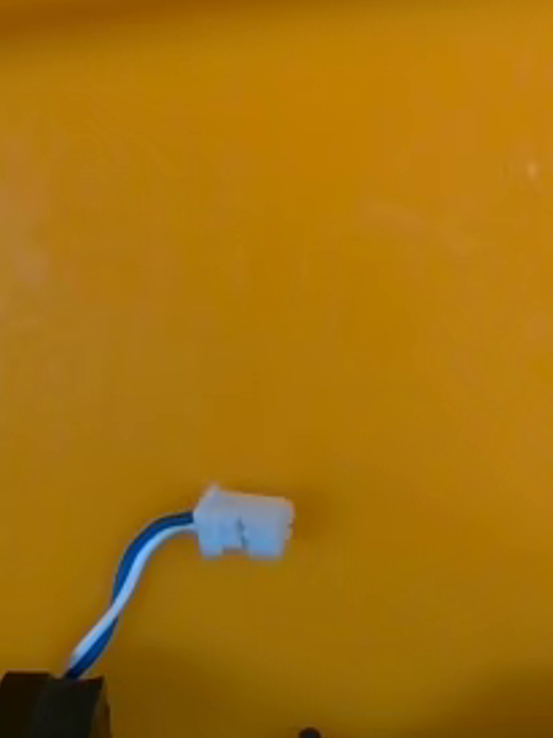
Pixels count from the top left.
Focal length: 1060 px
Q1. How far does the surface at (165, 352) sit from the surface at (213, 715)? Tell me briefly.
A1. Around 3.6 cm.

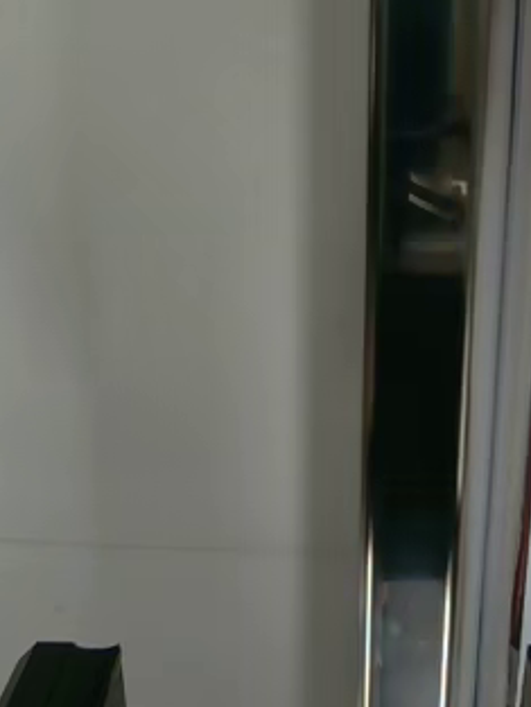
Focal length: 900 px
Q2. How far does the metal tray at (446, 84) sit from the bare table at (73, 84)? Tell me briefly.
A2. Around 5.8 cm.

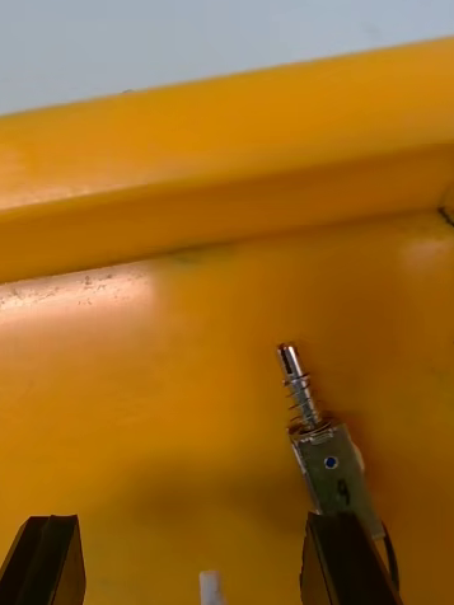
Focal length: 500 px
Q3. How far does the surface at (267, 380) sit from the surface at (244, 550)? Tell me briefly.
A3. Around 4.8 cm.

